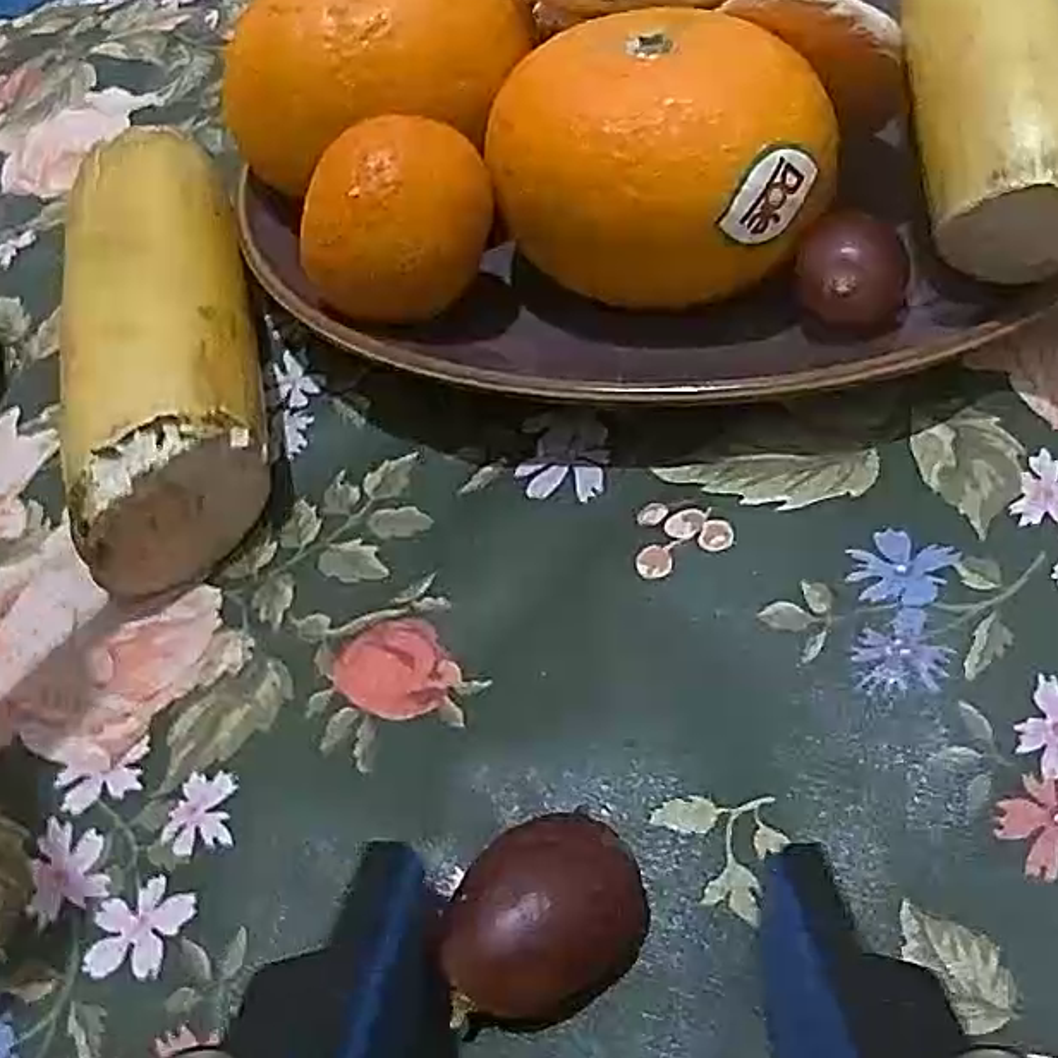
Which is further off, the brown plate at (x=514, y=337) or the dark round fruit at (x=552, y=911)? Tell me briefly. It would be the brown plate.
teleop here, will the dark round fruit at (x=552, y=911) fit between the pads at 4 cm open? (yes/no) yes
